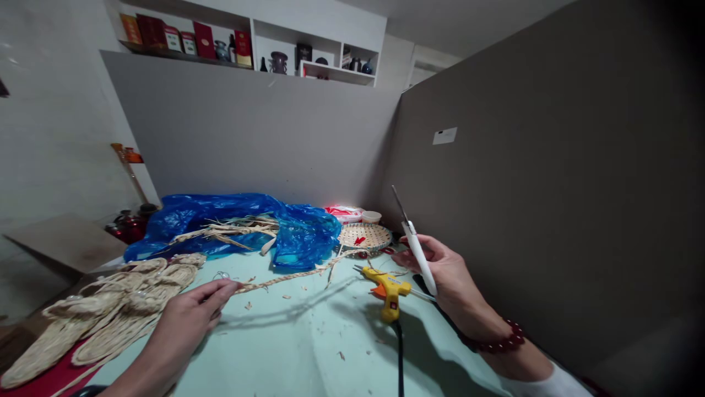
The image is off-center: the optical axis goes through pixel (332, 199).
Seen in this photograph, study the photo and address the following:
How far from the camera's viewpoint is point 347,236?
56.0 cm

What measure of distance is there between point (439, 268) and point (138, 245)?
2.071ft

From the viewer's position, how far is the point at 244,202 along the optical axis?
517mm

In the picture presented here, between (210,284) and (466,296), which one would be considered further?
(210,284)

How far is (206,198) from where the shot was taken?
0.523 meters

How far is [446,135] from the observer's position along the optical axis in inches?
15.67

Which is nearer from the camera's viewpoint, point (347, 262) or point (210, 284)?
point (210, 284)

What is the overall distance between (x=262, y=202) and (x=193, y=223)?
0.203m

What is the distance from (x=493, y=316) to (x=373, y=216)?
0.416 meters

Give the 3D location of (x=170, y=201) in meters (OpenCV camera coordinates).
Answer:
(-0.454, 0.009, 0.482)

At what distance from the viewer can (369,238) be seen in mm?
547

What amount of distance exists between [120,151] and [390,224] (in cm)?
210.4

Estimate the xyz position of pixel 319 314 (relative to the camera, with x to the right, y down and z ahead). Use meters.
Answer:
(-0.021, 0.263, 0.292)

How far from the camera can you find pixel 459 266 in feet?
0.742

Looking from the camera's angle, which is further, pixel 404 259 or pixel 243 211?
pixel 243 211

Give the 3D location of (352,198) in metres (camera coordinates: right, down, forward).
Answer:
(0.084, -0.001, 0.683)

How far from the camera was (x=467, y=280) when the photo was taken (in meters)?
0.212

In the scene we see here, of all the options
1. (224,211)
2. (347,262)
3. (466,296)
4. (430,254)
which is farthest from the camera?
(224,211)

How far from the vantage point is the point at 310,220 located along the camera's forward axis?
56.8 centimetres

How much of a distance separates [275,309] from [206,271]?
0.205 metres

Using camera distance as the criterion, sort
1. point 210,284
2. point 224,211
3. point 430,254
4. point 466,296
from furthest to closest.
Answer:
1. point 224,211
2. point 430,254
3. point 210,284
4. point 466,296

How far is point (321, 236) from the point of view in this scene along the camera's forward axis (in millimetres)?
464

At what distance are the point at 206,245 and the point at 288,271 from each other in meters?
0.244
